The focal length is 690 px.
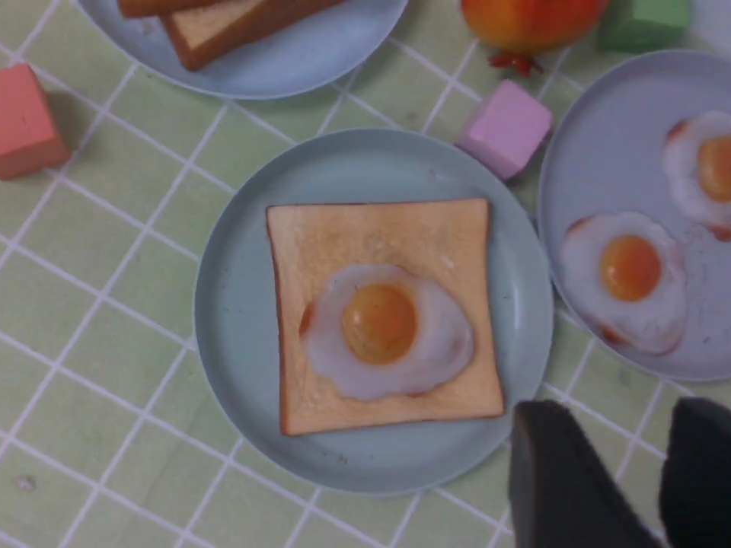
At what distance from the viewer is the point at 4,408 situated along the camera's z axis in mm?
319

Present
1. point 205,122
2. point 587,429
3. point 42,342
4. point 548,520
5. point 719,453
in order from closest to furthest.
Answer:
point 548,520 → point 719,453 → point 42,342 → point 205,122 → point 587,429

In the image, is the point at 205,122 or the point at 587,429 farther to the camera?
the point at 587,429

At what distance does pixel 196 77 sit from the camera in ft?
1.12

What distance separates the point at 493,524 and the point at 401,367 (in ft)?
0.84

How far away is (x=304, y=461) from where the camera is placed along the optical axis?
1.125 ft

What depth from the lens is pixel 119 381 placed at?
33.1 cm

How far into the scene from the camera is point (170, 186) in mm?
345

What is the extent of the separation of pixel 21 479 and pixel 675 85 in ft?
1.33

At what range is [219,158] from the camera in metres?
0.35

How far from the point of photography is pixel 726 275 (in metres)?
0.41

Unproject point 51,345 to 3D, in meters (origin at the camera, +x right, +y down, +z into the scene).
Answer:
(-0.150, 0.034, 0.326)

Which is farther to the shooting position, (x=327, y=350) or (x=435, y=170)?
(x=435, y=170)

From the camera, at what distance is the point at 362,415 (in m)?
0.34

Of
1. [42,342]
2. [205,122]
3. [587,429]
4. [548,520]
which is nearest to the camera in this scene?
[548,520]

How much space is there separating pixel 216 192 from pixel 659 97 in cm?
25.7

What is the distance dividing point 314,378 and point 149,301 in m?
0.09

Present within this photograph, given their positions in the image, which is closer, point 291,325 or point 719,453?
point 719,453

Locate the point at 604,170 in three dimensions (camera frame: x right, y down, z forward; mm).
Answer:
(133, -58, 395)

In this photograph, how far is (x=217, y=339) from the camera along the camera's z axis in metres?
0.34

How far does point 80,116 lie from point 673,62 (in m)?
0.32

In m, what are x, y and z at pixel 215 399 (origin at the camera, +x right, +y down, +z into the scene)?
(-0.070, 0.059, 0.321)

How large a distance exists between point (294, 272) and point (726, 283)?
0.825ft
